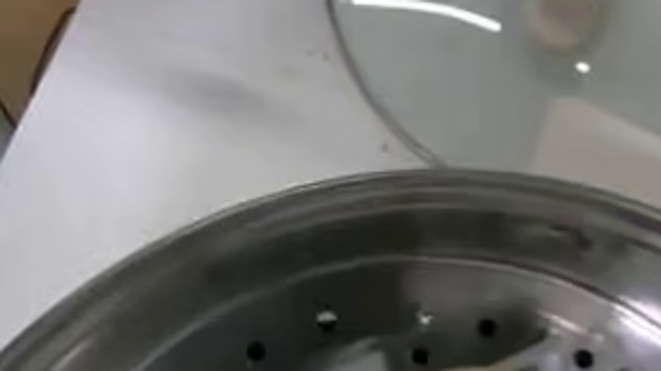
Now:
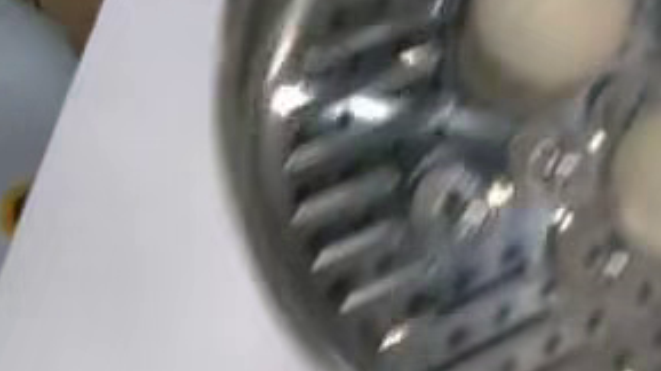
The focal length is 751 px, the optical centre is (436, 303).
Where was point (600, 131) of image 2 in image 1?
out of view
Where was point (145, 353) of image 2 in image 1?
out of view
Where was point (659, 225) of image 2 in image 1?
out of view
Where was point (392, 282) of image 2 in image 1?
out of view
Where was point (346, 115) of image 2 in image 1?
out of view
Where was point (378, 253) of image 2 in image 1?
out of view
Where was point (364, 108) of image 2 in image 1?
out of view
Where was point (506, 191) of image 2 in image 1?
out of view
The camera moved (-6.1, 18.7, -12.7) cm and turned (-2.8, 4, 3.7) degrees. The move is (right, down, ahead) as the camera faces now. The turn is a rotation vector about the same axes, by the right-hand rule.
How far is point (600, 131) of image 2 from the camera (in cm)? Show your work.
Same point in image 1: out of view, so can't triangulate
Estimated depth ~ 37.3 cm
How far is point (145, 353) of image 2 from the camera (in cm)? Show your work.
Same point in image 1: out of view, so can't triangulate
Estimated depth ~ 46.5 cm
